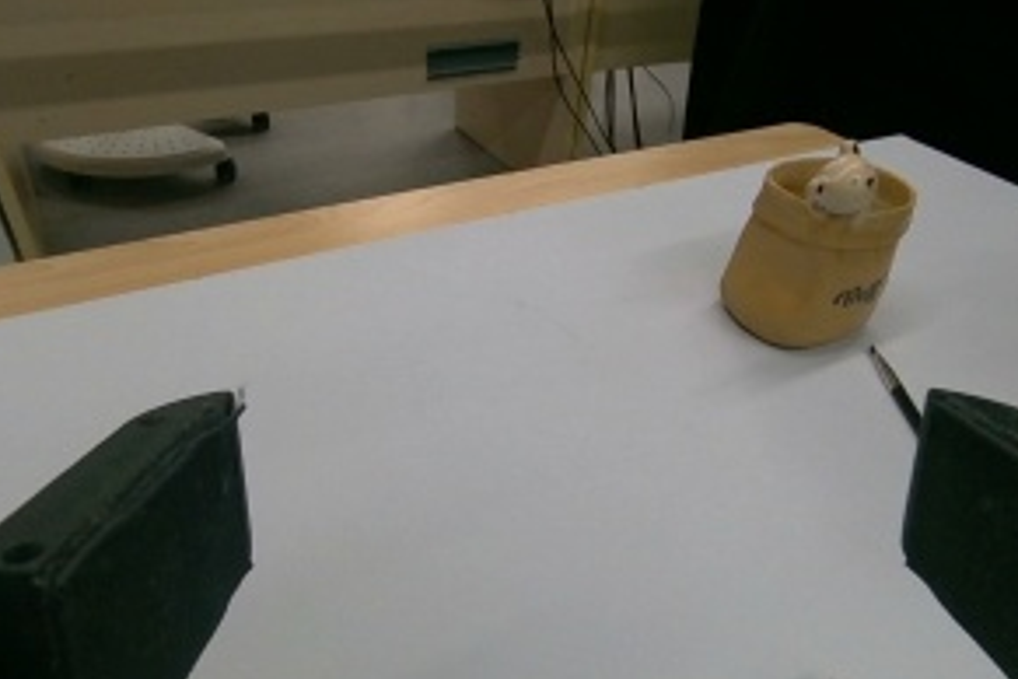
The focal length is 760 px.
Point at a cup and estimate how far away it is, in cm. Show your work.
Location: (813, 257)
Edge pixels: (777, 343), (859, 150)
Size in pixels = √((859 - 777)² + (343 - 150)²) = 210 px
Physical size ≈ 10.0 cm
Distance from the camera = focal length · physical size / size in pixels = 760 · 10.0 / 210 = 36.2 cm
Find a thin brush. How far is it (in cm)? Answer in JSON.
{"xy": [890, 383], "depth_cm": 38.0}
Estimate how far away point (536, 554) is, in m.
0.29
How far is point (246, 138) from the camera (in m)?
2.13
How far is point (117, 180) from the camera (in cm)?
189.4
